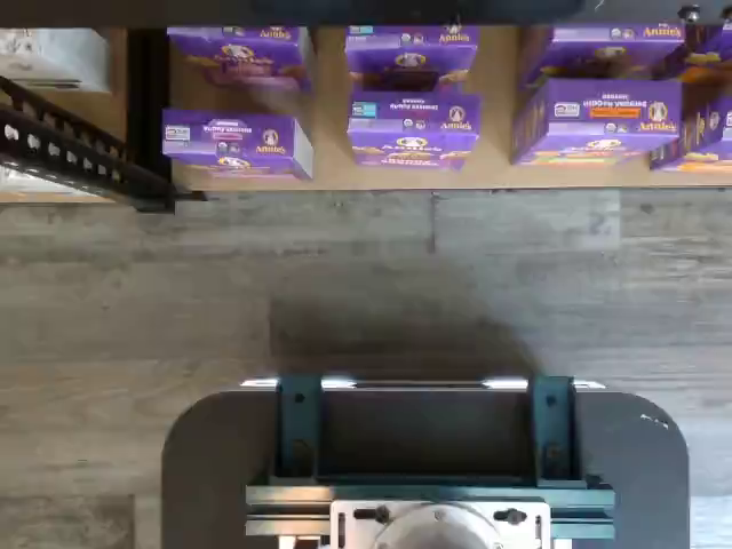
Can you measure the spot at pixel (604, 414) to the dark mount at (422, 456)? In centimeters, please. Just the number. Answer: 18.0
Tell me the distance between the camera and the spot at pixel (78, 307). In centimeters, please. Just the number. Answer: 102.5
The spot at pixel (144, 300) or the dark mount at (422, 456), which one's closer? Answer: dark mount at (422, 456)
From where the camera stands, is the spot at pixel (92, 82) or the spot at pixel (538, 23) closer? Answer: spot at pixel (538, 23)
When you look at this photo, can you tell me which of the two, the spot at pixel (604, 414) or the spot at pixel (343, 355), is positioned farther away from the camera that took it? Answer: spot at pixel (343, 355)
Report the depth value at the spot at pixel (345, 316). In centimeters, please. Just the number. Answer: 101.1
What's the straight distance from the spot at pixel (92, 82) over to the spot at pixel (78, 307)? In centimeters, please. Just the number. Answer: 32.9
Could you tell me how far apart the spot at pixel (343, 355) and the spot at pixel (538, 23) really are? In centimeters, please. Just the number. Answer: 72.1
